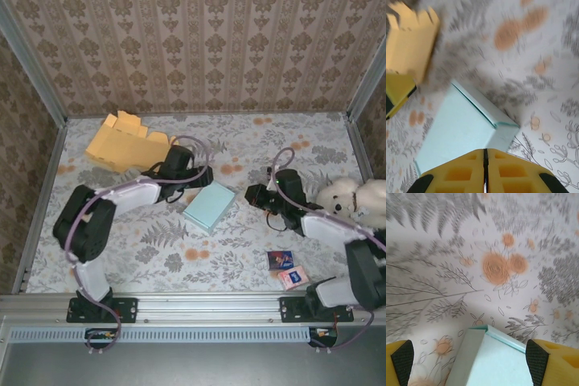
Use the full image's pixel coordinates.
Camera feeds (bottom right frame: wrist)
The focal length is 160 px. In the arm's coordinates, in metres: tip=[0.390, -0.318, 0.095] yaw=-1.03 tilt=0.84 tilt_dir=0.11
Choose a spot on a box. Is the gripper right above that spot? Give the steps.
Box: pixel (495, 362)
Going straight down, the gripper lands at: (437, 343)
Error right in the picture ≈ 0.040 m
Error up in the picture ≈ -0.016 m
Picture right, in the arm's axes = (cos(yaw), sin(yaw)) = (cos(-1.03), sin(-1.03)) = (0.515, -0.857)
Picture up, in the arm's axes = (-sin(yaw), cos(yaw)) = (0.857, 0.515)
Move = error right × picture right + error up × picture up = 0.040 × (0.515, -0.857) + (-0.016) × (0.857, 0.515) = (0.007, -0.043) m
Goal = tip + move = (0.390, -0.318) + (0.007, -0.043) = (0.397, -0.361) m
Length of the move = √(0.007² + (-0.043)²) = 0.044 m
Lined up (within 0.02 m)? 0.044 ≥ 0.02, so no
